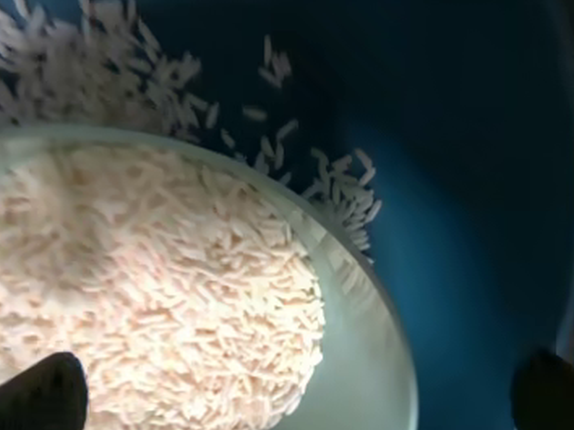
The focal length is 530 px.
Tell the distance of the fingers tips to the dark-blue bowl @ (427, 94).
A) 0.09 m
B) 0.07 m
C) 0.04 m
B) 0.07 m
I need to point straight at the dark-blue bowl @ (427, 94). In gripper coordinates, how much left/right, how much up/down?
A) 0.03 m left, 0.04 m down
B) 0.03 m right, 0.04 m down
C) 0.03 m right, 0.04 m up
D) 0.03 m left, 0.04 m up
C) 0.03 m right, 0.04 m up
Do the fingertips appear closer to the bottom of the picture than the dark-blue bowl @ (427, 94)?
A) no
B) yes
B) yes
